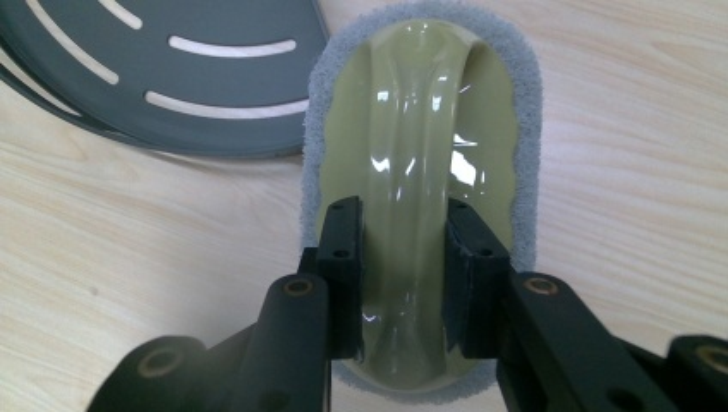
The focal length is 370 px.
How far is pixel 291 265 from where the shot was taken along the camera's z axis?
0.250m

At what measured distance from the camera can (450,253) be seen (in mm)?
88

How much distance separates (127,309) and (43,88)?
0.526ft

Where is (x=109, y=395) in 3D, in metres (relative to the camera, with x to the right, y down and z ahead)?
(-0.035, 0.026, 0.051)

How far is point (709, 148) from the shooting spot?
0.223 m

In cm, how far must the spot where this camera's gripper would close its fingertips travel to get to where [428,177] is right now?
2.5

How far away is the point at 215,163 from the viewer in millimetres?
252

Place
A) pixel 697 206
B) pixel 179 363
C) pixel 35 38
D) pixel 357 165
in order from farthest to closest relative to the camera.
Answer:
1. pixel 35 38
2. pixel 697 206
3. pixel 357 165
4. pixel 179 363

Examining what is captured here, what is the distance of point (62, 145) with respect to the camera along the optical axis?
0.857 ft

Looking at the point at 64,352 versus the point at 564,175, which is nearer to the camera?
the point at 564,175

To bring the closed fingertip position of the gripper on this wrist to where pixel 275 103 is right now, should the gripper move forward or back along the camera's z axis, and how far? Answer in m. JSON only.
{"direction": "forward", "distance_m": 0.132}

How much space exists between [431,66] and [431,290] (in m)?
0.057

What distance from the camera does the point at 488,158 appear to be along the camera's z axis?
122mm

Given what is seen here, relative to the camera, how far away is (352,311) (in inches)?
3.16

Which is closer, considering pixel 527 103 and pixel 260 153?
pixel 527 103

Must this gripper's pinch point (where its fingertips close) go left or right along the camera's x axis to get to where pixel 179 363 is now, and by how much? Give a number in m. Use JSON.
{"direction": "left", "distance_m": 0.037}

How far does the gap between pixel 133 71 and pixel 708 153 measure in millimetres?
370

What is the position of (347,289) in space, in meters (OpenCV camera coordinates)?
(-0.003, 0.018, 0.079)

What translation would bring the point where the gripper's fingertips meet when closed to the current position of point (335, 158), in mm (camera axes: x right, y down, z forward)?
(-18, -22, 14)

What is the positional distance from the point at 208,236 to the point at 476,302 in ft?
0.714

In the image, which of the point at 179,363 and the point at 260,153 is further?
the point at 260,153

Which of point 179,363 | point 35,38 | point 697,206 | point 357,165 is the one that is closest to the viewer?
point 179,363

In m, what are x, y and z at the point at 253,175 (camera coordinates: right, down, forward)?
(-0.074, -0.020, 0.249)

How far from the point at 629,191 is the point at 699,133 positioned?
2.04 inches

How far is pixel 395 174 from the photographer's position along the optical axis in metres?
0.095

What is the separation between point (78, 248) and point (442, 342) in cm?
28.2

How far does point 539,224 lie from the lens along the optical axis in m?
0.235
